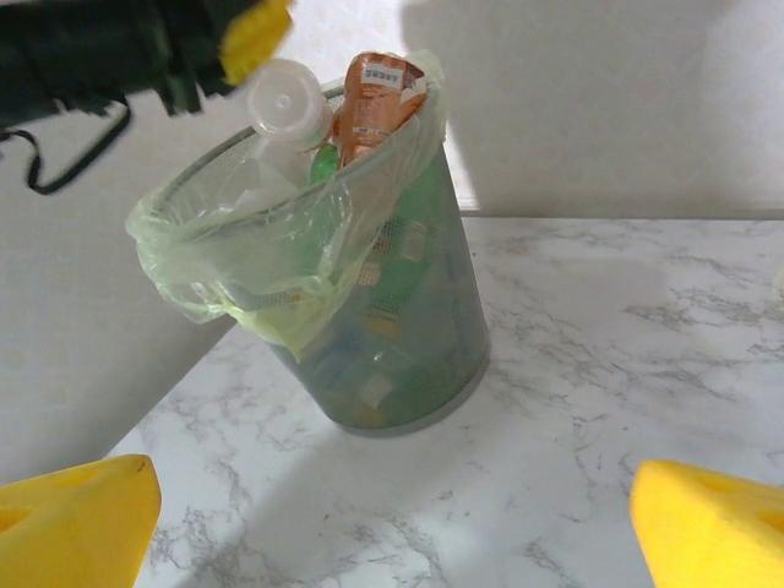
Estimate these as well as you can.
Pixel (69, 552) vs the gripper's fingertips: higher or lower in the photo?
In the photo, pixel (69, 552) appears lower than the gripper's fingertips.
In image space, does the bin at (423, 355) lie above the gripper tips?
Yes.
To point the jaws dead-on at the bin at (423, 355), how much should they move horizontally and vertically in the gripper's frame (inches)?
The sideways and vertical offset from the gripper's axis to the bin at (423, 355) is 1.0 inches to the right and 6.1 inches down.
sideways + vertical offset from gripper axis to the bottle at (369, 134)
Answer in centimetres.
Shift 1.9 centimetres to the left and 3.5 centimetres up.
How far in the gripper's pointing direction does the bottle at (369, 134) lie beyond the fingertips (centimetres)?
About 28.5 centimetres along the axis.
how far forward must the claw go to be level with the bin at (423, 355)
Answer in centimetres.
The bin at (423, 355) is 30.1 centimetres ahead.
